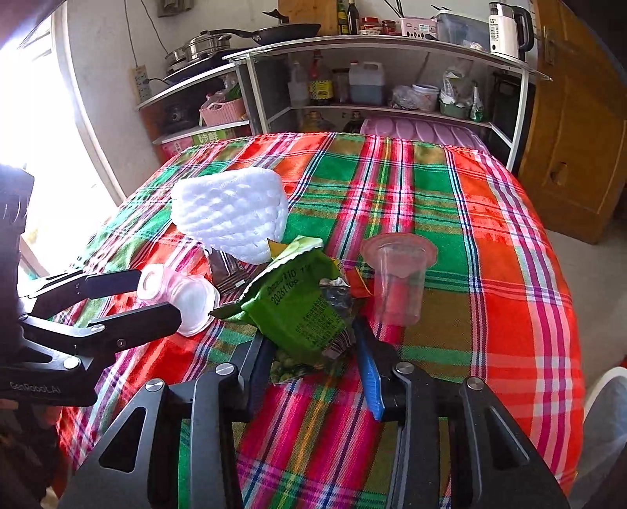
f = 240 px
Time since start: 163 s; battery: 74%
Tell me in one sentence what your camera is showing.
Black gripper jaws reach over a table with a plaid cloth, where a crumpled green packet, clear plastic cups and a white quilted item lie, with kitchen shelves behind.
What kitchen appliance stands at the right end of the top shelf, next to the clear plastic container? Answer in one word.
Kettle
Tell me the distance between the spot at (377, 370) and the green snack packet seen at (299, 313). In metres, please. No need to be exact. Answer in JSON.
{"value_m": 0.04}
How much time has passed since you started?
163 s
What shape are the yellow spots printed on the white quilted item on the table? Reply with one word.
Unspotted
